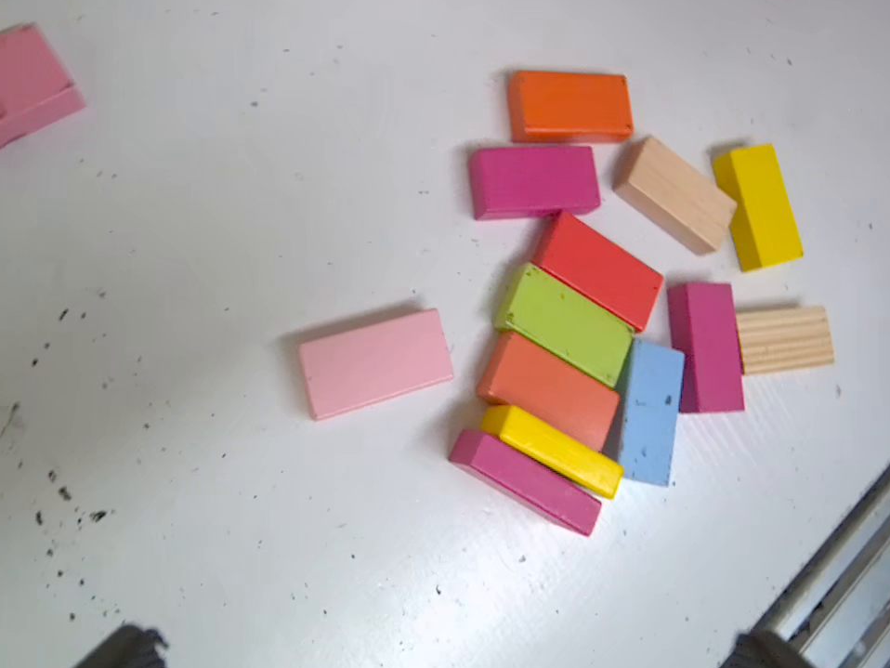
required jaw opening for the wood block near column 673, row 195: 0.033 m
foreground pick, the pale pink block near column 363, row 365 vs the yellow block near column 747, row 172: the pale pink block
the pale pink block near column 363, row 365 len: 0.059 m
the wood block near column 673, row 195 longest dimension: 0.064 m
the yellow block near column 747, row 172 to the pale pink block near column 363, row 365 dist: 0.221 m
